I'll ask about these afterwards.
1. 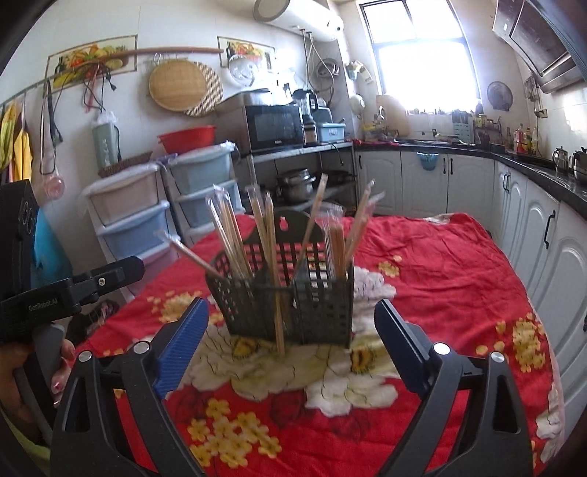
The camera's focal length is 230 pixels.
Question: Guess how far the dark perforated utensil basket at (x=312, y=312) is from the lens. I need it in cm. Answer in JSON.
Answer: {"answer_cm": 24.6}

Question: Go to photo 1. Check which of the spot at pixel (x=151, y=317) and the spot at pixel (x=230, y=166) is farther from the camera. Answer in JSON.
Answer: {"answer": "spot at pixel (x=230, y=166)"}

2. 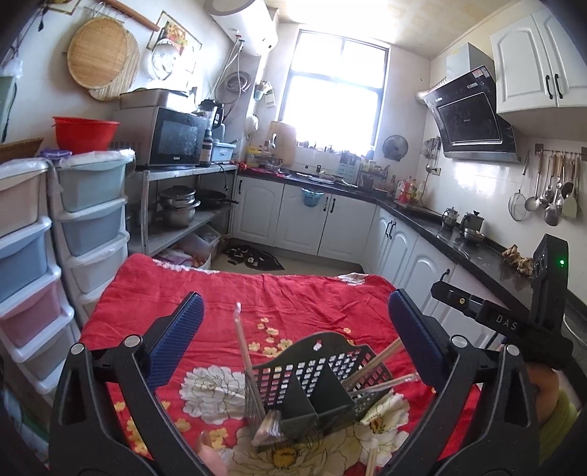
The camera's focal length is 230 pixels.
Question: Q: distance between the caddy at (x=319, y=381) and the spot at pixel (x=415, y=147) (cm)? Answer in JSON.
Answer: {"answer_cm": 260.8}

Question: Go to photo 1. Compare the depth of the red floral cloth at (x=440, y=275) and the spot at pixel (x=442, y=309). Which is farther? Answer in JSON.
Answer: {"answer": "red floral cloth at (x=440, y=275)"}

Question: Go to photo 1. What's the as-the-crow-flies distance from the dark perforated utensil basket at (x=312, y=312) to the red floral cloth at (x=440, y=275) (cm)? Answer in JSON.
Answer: {"answer_cm": 25.0}

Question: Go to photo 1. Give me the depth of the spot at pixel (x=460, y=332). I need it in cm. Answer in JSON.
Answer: {"answer_cm": 21.5}

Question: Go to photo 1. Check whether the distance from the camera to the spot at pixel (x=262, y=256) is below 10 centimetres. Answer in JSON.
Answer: {"answer": false}

